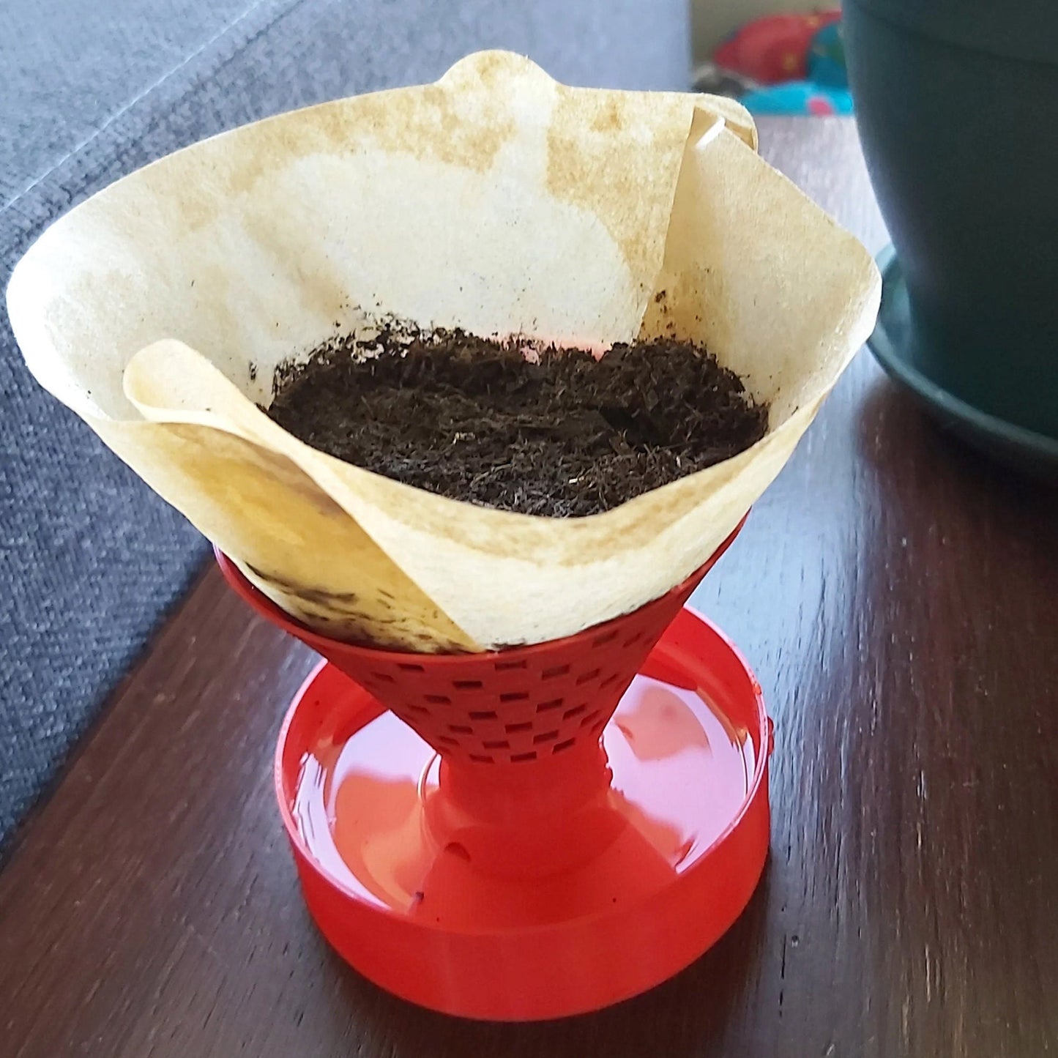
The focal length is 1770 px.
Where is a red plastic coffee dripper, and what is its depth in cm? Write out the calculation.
Location: (526, 810)
Edge pixels: (289, 826), (763, 788)
Size in the image = √((763 − 289)² + (826 − 788)²) = 476 px
Physical size ≈ 8.6 cm
Depth = focal length × physical size / size in the image = 1770 × 8.6 / 476 = 32.0 cm
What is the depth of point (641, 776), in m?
0.344
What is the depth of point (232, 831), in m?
0.350
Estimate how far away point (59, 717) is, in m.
0.360
